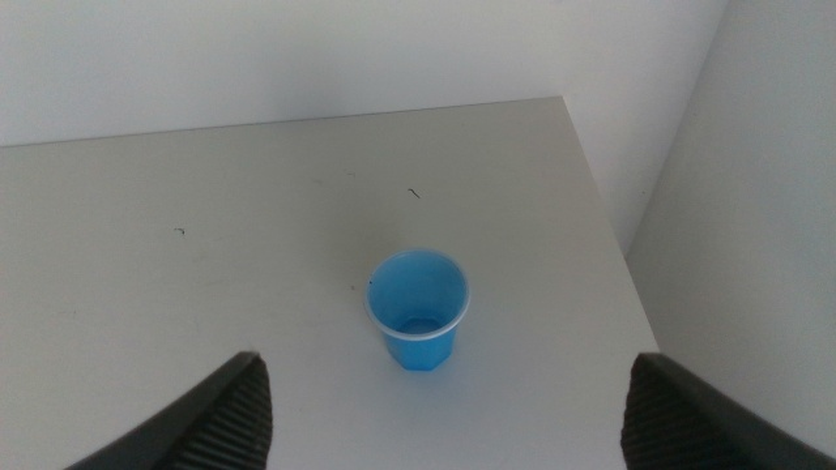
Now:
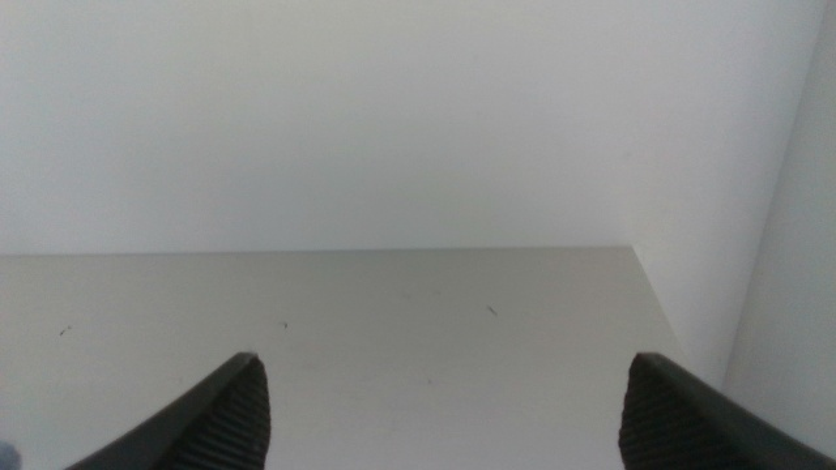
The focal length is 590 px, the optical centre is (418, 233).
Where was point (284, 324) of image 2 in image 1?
[181, 229]
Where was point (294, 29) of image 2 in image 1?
out of view
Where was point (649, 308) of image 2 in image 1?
[578, 177]
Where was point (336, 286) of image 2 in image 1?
[236, 173]
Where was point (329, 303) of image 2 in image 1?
[231, 197]
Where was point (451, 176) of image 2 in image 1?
[355, 33]
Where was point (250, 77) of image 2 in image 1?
out of view
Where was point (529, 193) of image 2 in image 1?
[449, 47]
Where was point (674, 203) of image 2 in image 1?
[610, 47]
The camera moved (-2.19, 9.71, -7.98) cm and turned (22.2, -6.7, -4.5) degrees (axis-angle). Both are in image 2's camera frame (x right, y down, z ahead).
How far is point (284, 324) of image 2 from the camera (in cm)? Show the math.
Match in image 1: (181, 229)
Lens distortion: small
Without the rotation = (181, 229) rotated by (-22.2, 6.7, 4.5) degrees = (237, 447)
Shift in y = 447 − 324 = 123 px
Pixels from centre = 447 − 233 = 214 px
Depth = (focal length × move down − pixels from centre × move ahead) / shift = (590 × 9.71 − 214 × (-7.98)) / 123 = (5728.9 − (-1707.72)) / 123 = 7436.62 / 123 = 60.5 cm
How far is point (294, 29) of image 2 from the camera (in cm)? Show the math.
Match in image 1: out of view, so can't triangulate
Depth by eye ≈ 58.3 cm
